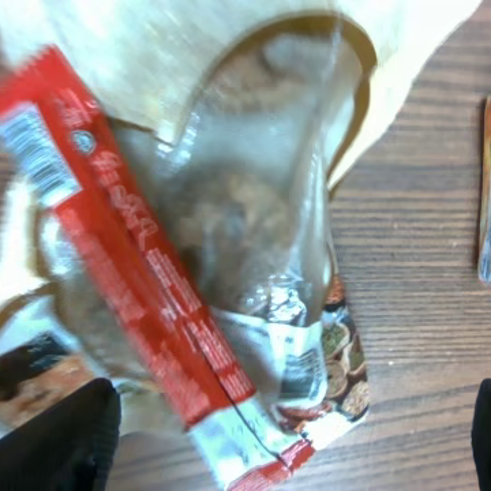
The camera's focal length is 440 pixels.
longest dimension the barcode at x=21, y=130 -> 3.2 cm.
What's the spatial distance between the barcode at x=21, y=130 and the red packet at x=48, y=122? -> 0.9 cm.
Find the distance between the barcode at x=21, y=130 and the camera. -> 13.7 cm.
